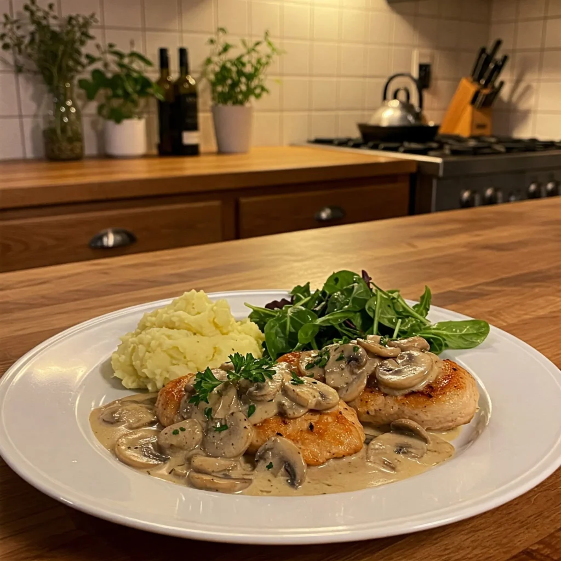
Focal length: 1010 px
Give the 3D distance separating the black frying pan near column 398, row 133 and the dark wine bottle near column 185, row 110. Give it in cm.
Just about 67.2cm.
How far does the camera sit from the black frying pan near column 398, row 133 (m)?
I'd estimate 3.118m.
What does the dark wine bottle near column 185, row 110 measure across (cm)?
6.8cm
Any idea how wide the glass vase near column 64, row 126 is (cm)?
I'd put it at 9.9cm.
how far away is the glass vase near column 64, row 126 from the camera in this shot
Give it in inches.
The glass vase near column 64, row 126 sits about 107.9in away.
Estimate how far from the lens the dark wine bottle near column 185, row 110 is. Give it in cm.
Depth: 290.2cm.
